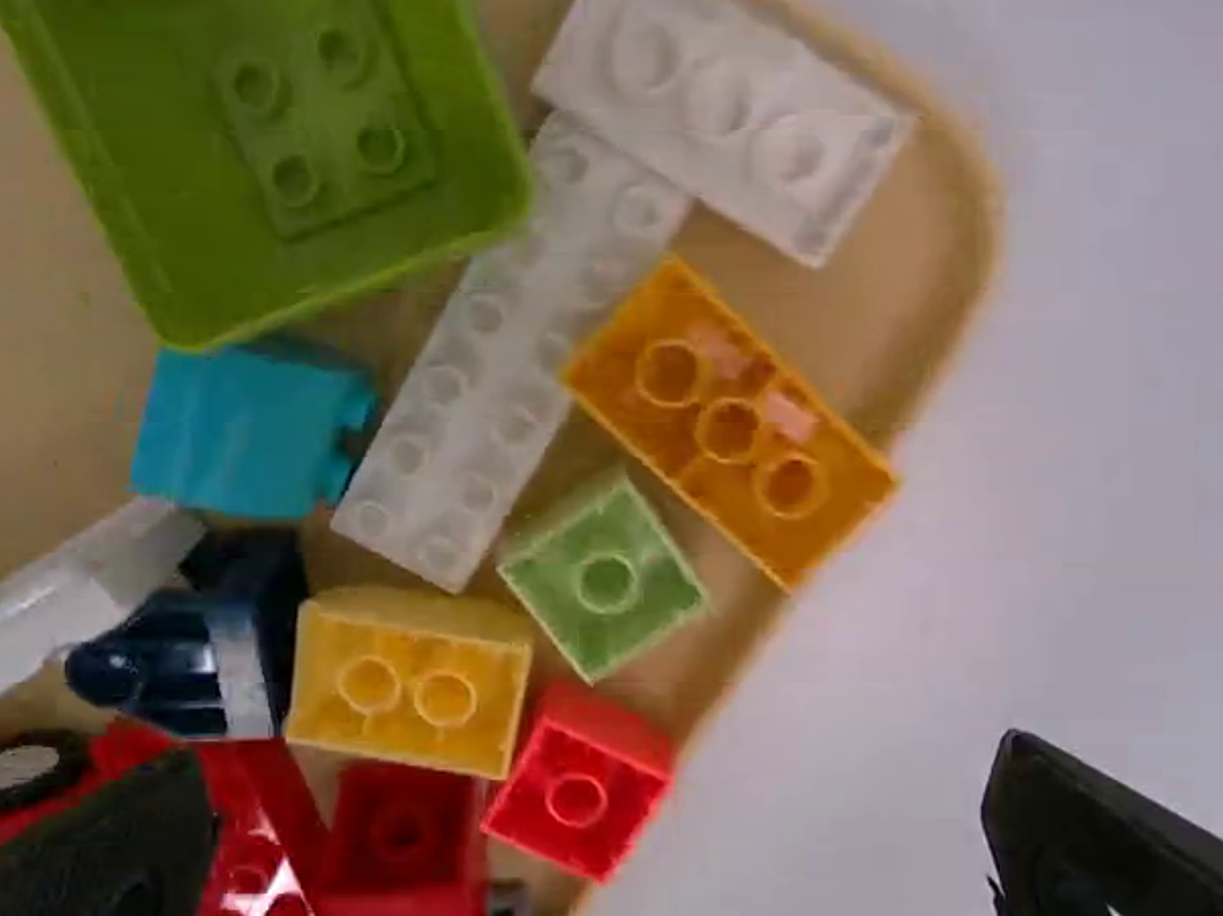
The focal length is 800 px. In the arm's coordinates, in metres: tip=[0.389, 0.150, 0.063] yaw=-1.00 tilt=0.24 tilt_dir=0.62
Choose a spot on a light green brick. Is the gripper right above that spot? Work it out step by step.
Light green brick: at (604, 577)
Where the gripper would land: (601, 591)
Gap right in the image ~ 0.001 m
Gap up in the image ~ 0.003 m
Image right, in the arm's axes = (cos(yaw), sin(yaw)) = (cos(-1.00), sin(-1.00)) = (0.540, -0.841)
Image up, in the arm's axes = (-sin(yaw), cos(yaw)) = (0.841, 0.540)
Move = gap right * image right + gap up * image up = 0.001 * (0.540, -0.841) + 0.003 * (0.841, 0.540) = (0.003, 0.001) m
Goal = tip + move = (0.389, 0.150) + (0.003, 0.001) = (0.392, 0.151) m
Length of the move = sqrt(0.003**2 + 0.001**2) = 0.003 m
Lined up (within 0.02 m)? 0.003 < 0.02, so yes
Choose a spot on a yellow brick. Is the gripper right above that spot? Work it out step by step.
Yellow brick: at (411, 681)
Where the gripper would land: (601, 591)
Gap right in the image ~ -0.040 m
Gap up in the image ~ -0.020 m
Image right, in the arm's axes = (cos(yaw), sin(yaw)) = (cos(-1.00), sin(-1.00)) = (0.540, -0.841)
Image up, in the arm's axes = (-sin(yaw), cos(yaw)) = (0.841, 0.540)
Move = gap right * image right + gap up * image up = -0.040 * (0.540, -0.841) + (-0.020) * (0.841, 0.540) = (-0.038, 0.023) m
Goal = tip + move = (0.389, 0.150) + (-0.038, 0.023) = (0.351, 0.173) m
Length of the move = sqrt((-0.038)**2 + 0.023**2) = 0.044 m
Lined up (within 0.02 m)? 0.044 >= 0.02, so no
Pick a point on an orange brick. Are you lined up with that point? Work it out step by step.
Orange brick: at (732, 427)
Where the gripper would land: (601, 591)
Gap right in the image ~ 0.026 m
Gap up in the image ~ 0.033 m
Image right, in the arm's axes = (cos(yaw), sin(yaw)) = (cos(-1.00), sin(-1.00)) = (0.540, -0.841)
Image up, in the arm's axes = (-sin(yaw), cos(yaw)) = (0.841, 0.540)
Move = gap right * image right + gap up * image up = 0.026 * (0.540, -0.841) + 0.033 * (0.841, 0.540) = (0.042, -0.004) m
Goal = tip + move = (0.389, 0.150) + (0.042, -0.004) = (0.431, 0.146) m
Length of the move = sqrt(0.042**2 + (-0.004)**2) = 0.042 m
Lined up (within 0.02 m)? 0.042 >= 0.02, so no
